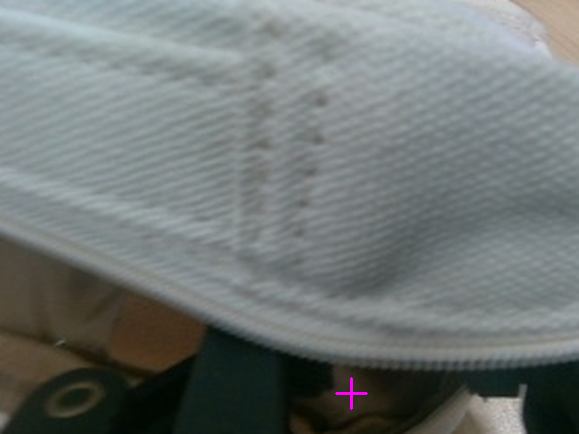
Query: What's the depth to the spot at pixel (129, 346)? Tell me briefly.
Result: 0.100m from the camera.
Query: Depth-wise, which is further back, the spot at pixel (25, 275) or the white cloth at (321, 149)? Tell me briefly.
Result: My answer is the spot at pixel (25, 275).
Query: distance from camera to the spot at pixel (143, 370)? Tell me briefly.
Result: Its depth is about 0.098m.
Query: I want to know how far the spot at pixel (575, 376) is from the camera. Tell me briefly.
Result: 0.056m, roughly.
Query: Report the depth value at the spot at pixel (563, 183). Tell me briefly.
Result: 0.050m from the camera.
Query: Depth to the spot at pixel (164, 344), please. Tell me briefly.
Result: 0.098m.
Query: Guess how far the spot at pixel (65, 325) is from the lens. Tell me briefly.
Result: It's about 0.108m away.
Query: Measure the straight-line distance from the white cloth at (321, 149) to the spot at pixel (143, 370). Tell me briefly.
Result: My estimate is 0.072m.
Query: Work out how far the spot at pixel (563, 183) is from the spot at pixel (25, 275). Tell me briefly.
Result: Close to 0.115m.
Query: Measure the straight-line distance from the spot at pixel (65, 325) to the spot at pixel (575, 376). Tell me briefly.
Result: approx 0.102m
